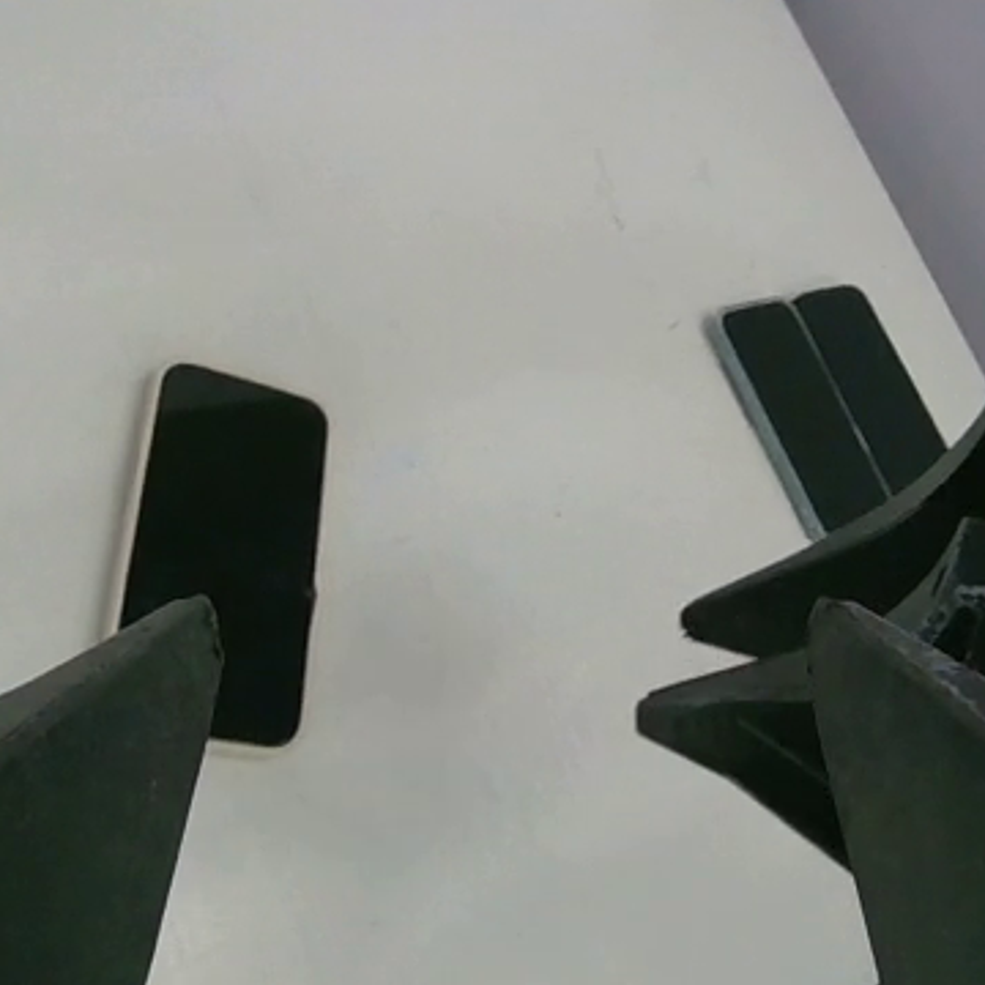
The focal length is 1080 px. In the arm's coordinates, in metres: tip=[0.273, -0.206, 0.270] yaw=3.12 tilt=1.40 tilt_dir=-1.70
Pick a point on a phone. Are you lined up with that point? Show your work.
Phone: pixel (228, 482)
Spot straight below the gripper: (99, 872)
Gap right in the image ≈ 0.022 m
Gap up in the image ≈ 0.147 m
Image right, in the arm's axes = (cos(yaw), sin(yaw)) = (cos(3.12), sin(3.12)) = (-1.000, 0.022)
Image up, in the arm's axes = (-sin(yaw), cos(yaw)) = (-0.022, -1.000)
Move = gap right × image right + gap up × image up = 0.022 × (-1.000, 0.022) + 0.147 × (-0.022, -1.000) = (-0.025, -0.147) m
New position = tip + move = (0.273, -0.206) + (-0.025, -0.147) = (0.248, -0.353) m
Distance to move = √((-0.025)² + (-0.147)²) = 0.149 m
Lined up (within 0.02 m)? 0.149 ≥ 0.02, so no
